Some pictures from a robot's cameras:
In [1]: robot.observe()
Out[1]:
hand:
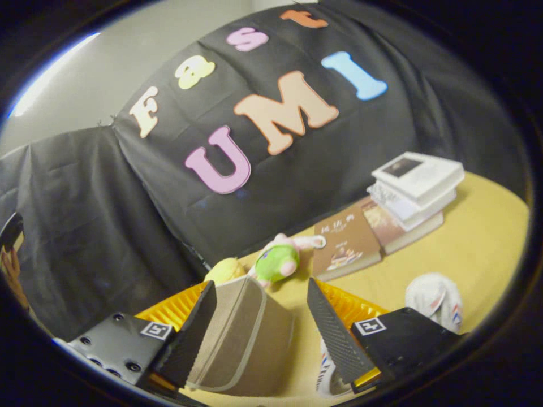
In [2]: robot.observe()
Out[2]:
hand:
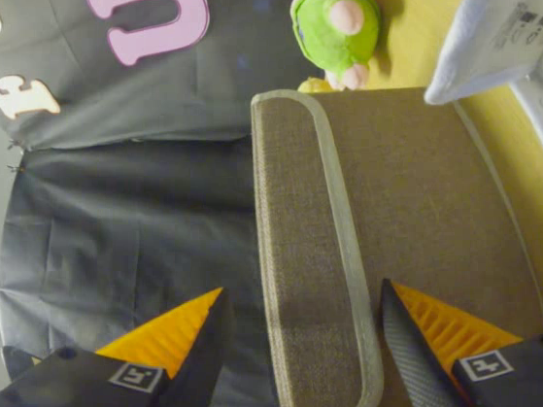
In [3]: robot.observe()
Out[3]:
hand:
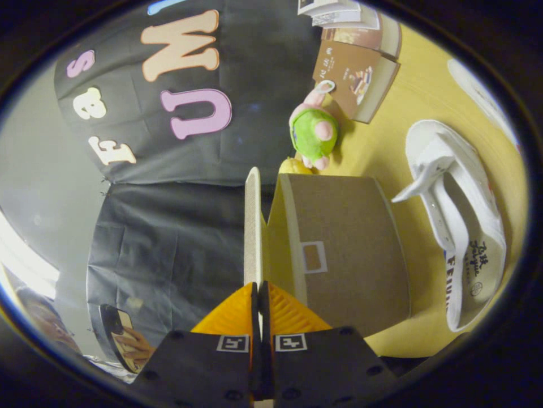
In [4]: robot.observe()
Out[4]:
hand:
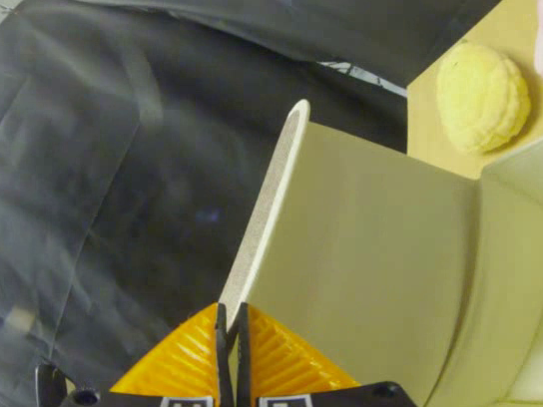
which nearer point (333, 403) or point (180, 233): point (333, 403)
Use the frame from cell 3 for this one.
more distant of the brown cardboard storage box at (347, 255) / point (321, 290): brown cardboard storage box at (347, 255)
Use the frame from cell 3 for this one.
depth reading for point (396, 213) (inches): 9.3
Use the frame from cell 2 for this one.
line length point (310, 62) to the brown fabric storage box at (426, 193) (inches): 30.0
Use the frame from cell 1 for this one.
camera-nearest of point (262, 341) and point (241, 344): point (241, 344)
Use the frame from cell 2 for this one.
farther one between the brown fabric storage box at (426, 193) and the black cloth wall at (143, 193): black cloth wall
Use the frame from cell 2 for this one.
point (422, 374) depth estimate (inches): 3.2
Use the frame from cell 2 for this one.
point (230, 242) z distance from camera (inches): 34.4
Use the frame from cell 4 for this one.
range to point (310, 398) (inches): 2.8
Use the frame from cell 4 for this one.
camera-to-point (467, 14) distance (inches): 20.4
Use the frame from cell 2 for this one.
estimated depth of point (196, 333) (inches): 4.3
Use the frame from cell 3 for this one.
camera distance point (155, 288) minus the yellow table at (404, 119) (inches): 19.6
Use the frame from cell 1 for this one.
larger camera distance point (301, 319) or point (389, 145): point (389, 145)
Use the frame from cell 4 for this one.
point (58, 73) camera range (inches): 25.6
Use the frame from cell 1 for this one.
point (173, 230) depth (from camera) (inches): 37.9
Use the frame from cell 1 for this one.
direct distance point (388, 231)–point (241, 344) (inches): 15.8
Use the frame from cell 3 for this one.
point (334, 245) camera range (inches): 7.7
